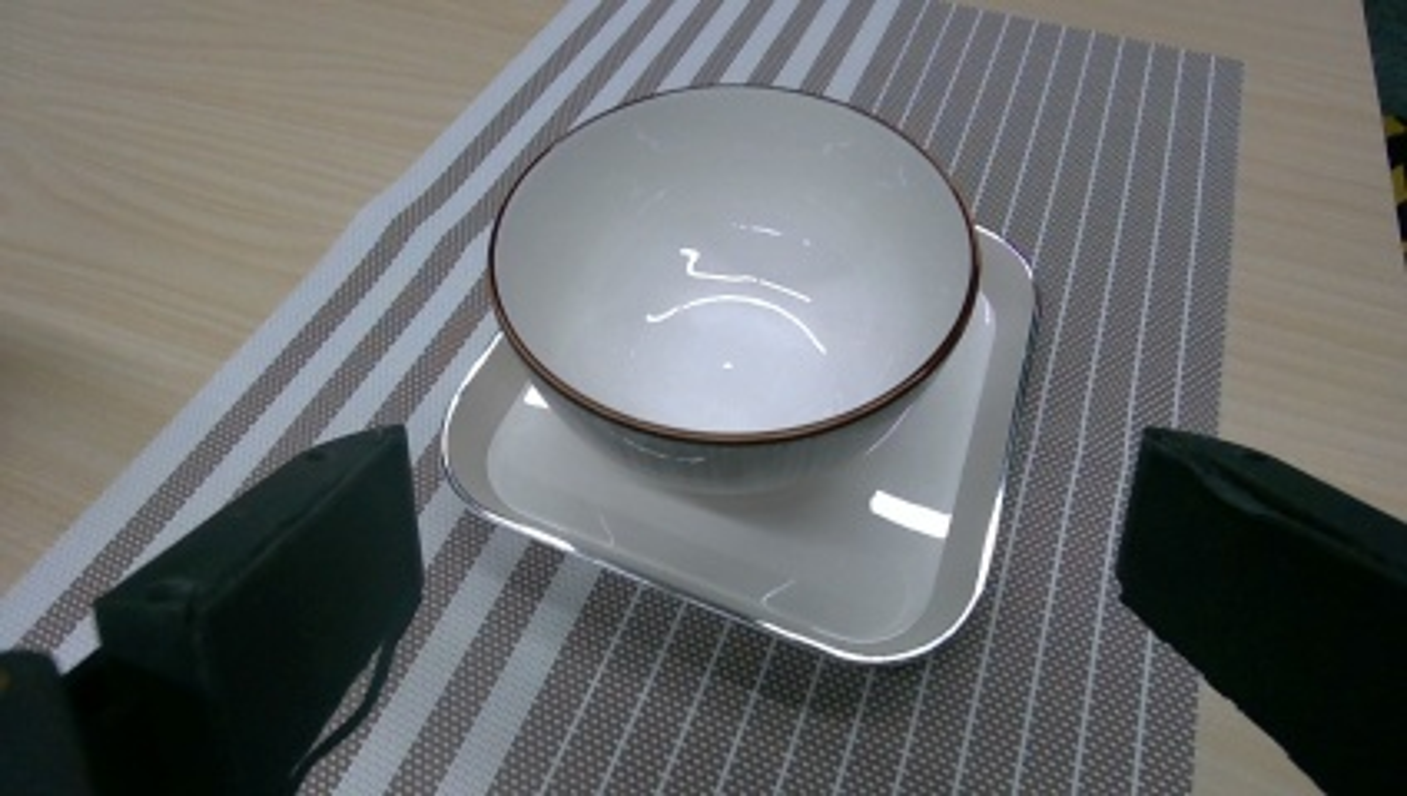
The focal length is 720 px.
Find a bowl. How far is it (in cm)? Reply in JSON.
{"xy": [681, 349], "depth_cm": 23.1}
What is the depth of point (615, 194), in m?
0.213
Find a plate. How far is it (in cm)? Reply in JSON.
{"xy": [841, 558], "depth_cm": 19.7}
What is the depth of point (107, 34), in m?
0.349
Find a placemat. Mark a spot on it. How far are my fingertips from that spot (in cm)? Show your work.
Where the fingertips would meet: at (759, 439), depth ≈ 11.2 cm
Placemat: at (572, 688), depth ≈ 18.3 cm
Ahead = object depth − fingertip depth = 18.3 − 11.2 = 7.1 cm
Right of the fingertips ≈ -4.2 cm
Down from the fingertips ≈ 6.8 cm
Straight-line distance = √(ahead² + right² + down²) = √(7.1² + (-4.2)² + 6.8²) = 10.7 cm
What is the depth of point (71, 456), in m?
0.224
